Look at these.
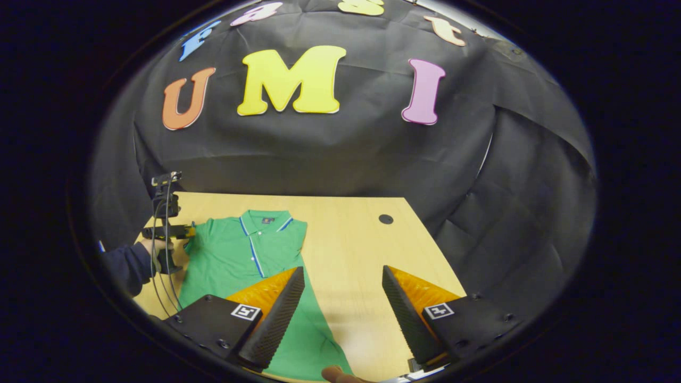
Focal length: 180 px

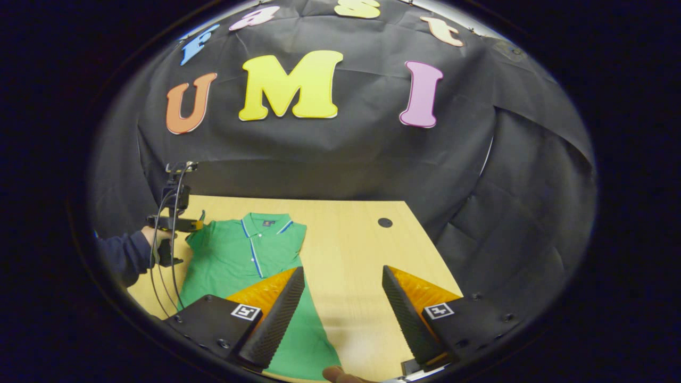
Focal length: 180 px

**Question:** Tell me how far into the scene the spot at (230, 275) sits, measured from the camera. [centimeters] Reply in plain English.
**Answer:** Roughly 31.5 centimetres from the viewpoint.

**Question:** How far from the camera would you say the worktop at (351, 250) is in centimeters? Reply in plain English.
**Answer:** 46.7 centimetres, roughly.

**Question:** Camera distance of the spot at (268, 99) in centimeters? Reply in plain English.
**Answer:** It's 44.6 centimetres away.

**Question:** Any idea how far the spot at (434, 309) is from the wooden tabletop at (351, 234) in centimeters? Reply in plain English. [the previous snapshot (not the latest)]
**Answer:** ~45.6 centimetres

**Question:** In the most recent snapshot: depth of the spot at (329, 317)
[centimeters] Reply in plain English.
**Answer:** It's about 27.0 centimetres away.

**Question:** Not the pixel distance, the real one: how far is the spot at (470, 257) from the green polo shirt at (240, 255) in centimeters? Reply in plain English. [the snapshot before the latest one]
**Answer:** Roughly 105.9 centimetres in a straight line.

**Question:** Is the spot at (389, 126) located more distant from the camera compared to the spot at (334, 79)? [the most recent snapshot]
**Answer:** Yes

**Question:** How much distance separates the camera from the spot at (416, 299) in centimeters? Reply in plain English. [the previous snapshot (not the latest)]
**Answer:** Depth: 8.2 centimetres.

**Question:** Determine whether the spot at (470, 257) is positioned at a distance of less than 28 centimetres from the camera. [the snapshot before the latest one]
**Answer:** No

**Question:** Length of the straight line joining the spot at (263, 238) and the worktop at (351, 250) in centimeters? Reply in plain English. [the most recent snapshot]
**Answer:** Close to 26.6 centimetres.

